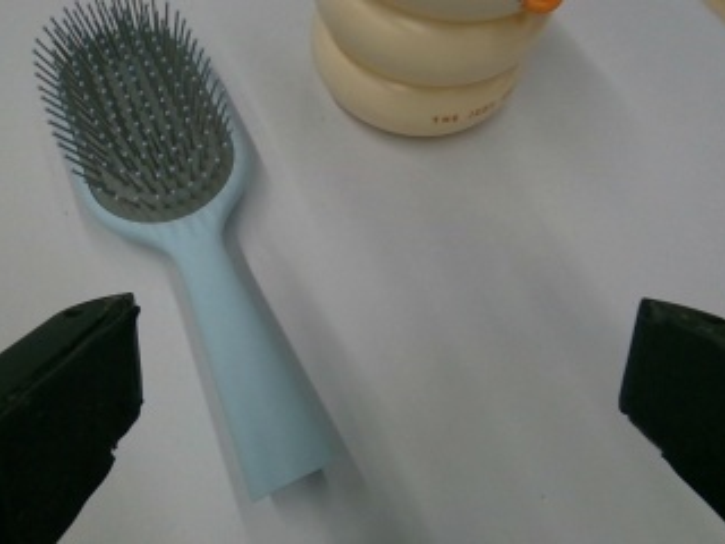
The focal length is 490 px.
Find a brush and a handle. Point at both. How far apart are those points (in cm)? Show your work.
Brush: pixel (148, 130), depth ≈ 19.9 cm
Handle: pixel (273, 411), depth ≈ 16.4 cm
Gap in the image plane ≈ 11.7 cm
Depth gap = 19.9 - 16.4 = 3.5 cm
Total distance = sqrt(gap in the image plane^2 + depth gap^2) = sqrt(11.7^2 + 3.5^2) = 12.2 cm
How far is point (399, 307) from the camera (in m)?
0.206
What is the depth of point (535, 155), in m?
0.239
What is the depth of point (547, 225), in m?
0.225
